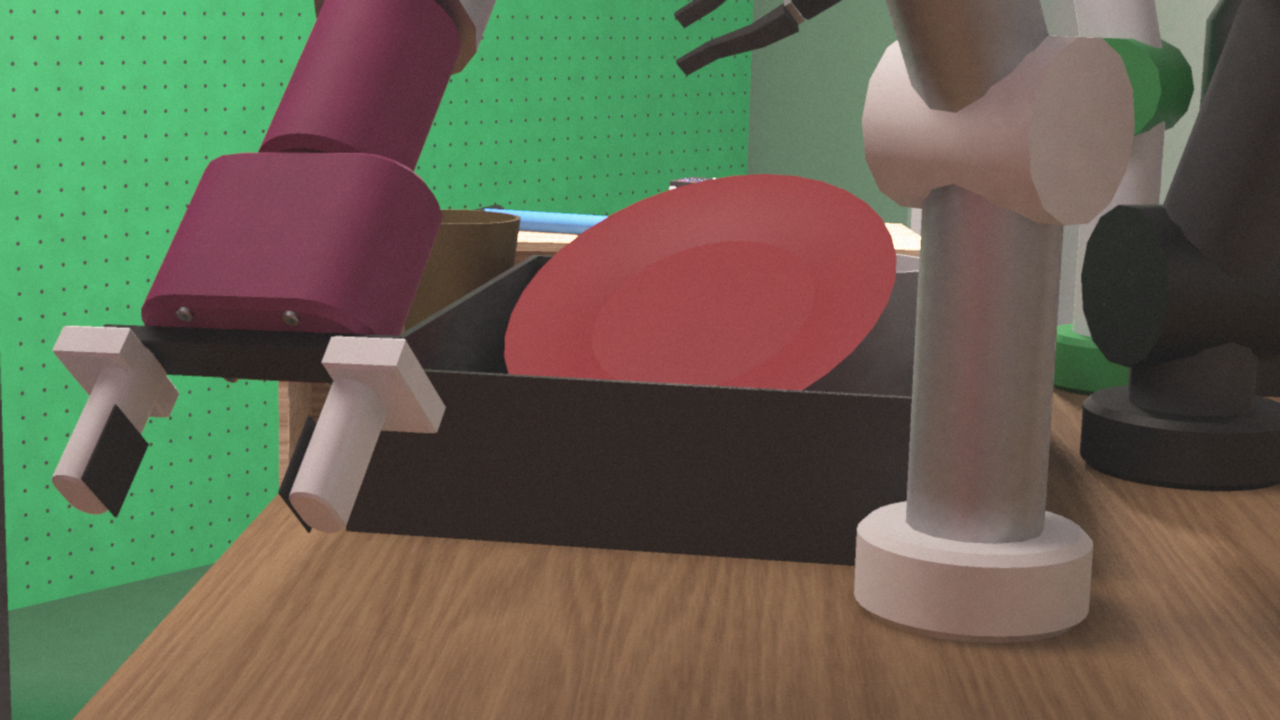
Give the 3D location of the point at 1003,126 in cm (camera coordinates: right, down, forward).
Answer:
(13.2, -8.5, 73.6)

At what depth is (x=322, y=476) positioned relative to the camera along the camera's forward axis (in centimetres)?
52.8

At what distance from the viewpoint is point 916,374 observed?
0.796 m

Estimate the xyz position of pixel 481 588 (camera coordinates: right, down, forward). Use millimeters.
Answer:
(-65, 93, 826)

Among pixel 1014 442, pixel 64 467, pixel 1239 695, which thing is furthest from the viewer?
pixel 1014 442

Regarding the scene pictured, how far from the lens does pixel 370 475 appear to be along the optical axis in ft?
2.952

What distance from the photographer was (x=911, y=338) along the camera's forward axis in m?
1.075

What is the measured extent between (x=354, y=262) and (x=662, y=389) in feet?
1.071

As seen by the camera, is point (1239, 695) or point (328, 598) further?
point (328, 598)

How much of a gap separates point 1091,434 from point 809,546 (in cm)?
25.0

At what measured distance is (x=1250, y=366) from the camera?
1043mm

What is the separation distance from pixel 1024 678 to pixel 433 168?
3.758 meters

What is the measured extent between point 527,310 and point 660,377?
10.0 cm

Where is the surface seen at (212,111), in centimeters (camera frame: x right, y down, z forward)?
(-83.6, -48.6, 395.5)

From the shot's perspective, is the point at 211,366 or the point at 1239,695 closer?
the point at 211,366

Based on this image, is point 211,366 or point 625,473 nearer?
point 211,366

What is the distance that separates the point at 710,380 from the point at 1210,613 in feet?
0.958

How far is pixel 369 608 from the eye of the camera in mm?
795

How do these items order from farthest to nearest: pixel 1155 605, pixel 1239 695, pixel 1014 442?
pixel 1155 605 → pixel 1014 442 → pixel 1239 695

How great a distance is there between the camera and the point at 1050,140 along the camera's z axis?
2.426ft

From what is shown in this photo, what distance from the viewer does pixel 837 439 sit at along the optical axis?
864 millimetres

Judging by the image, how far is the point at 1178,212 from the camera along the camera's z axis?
3.336ft

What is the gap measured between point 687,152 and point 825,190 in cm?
396.0
